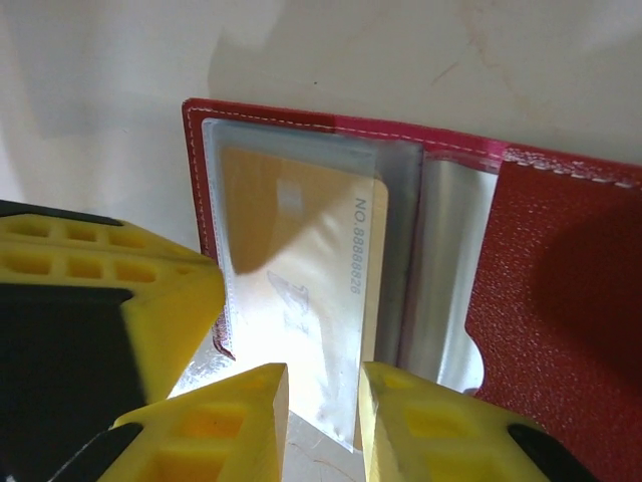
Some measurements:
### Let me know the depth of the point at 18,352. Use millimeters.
Roughly 81 millimetres from the viewpoint.

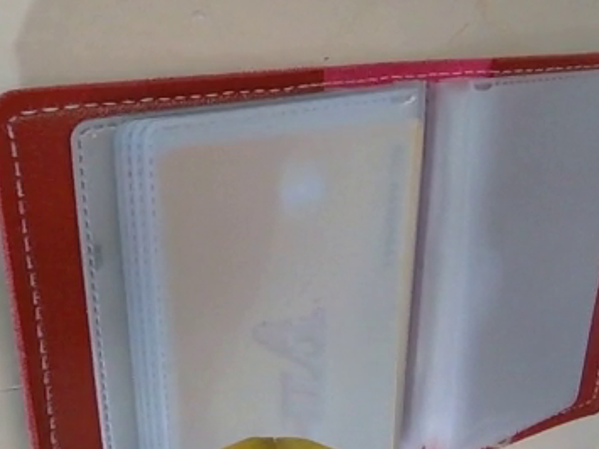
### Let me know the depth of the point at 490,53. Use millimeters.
Roughly 147 millimetres from the viewpoint.

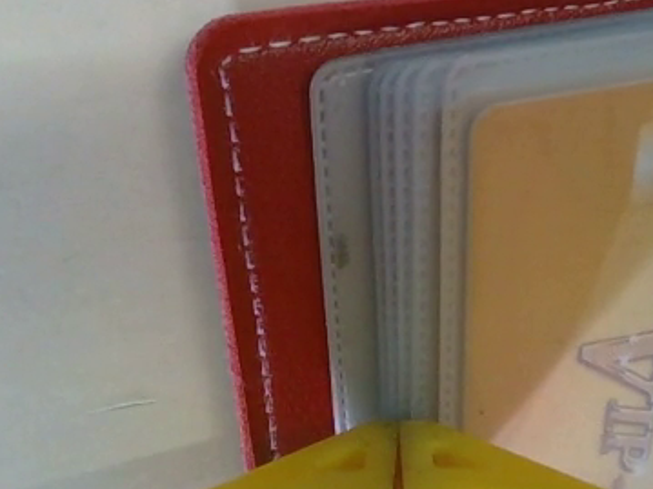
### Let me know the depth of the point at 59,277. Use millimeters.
Roughly 78 millimetres from the viewpoint.

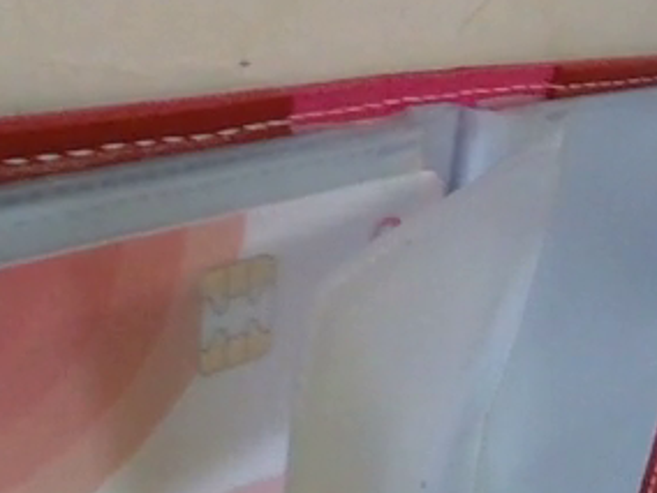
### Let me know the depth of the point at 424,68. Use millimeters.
Roughly 103 millimetres from the viewpoint.

